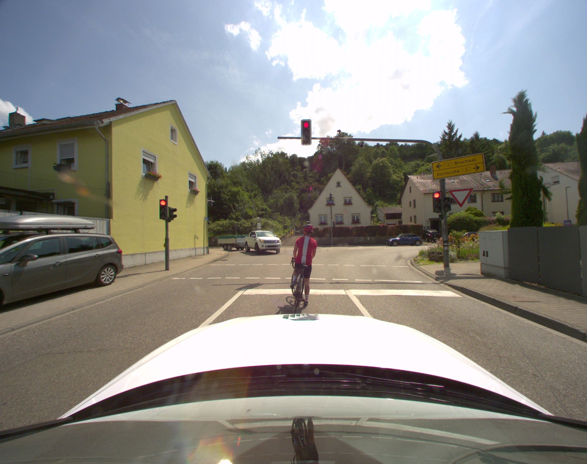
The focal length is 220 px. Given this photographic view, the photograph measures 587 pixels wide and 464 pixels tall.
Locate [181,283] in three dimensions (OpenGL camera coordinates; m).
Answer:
(-3.87, -1.72, -7.31)

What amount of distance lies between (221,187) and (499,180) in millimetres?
41060

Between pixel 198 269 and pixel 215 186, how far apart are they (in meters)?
35.7

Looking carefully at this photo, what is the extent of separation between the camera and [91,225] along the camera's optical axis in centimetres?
667

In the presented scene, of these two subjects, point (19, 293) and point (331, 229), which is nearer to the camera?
point (19, 293)

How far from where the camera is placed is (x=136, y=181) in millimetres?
10643

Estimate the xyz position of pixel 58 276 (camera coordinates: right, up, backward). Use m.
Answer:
(-5.84, -1.10, -5.37)

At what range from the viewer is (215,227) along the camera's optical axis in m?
35.2

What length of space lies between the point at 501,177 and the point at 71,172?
57.6 feet

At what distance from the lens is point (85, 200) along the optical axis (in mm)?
9698

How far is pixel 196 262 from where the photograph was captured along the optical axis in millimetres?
12057

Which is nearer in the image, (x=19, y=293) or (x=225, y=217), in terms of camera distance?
(x=19, y=293)

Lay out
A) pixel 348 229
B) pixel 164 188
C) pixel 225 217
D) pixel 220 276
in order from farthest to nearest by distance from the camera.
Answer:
1. pixel 225 217
2. pixel 348 229
3. pixel 164 188
4. pixel 220 276

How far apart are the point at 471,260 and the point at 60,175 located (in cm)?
1917

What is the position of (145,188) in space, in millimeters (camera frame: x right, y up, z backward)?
(-7764, 2114, -11188)

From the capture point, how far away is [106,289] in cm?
646

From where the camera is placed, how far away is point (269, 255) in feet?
49.6

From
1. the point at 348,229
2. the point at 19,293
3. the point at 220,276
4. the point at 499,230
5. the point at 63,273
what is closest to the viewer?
the point at 19,293

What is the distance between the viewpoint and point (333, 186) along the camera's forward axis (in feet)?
115

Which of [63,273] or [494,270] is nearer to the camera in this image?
[63,273]

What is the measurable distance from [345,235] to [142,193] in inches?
921

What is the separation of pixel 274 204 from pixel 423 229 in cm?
3648

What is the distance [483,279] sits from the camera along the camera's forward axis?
6309 millimetres
